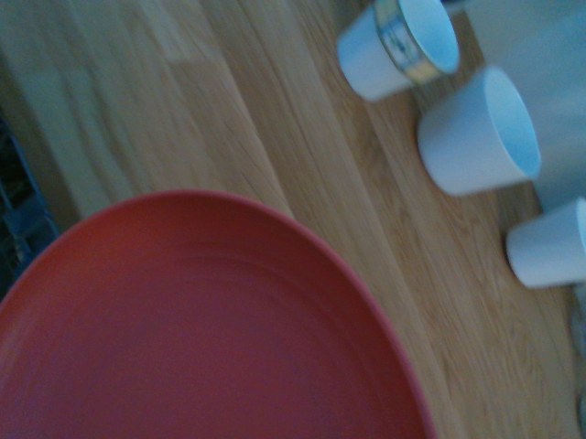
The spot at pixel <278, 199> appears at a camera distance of 368 mm.
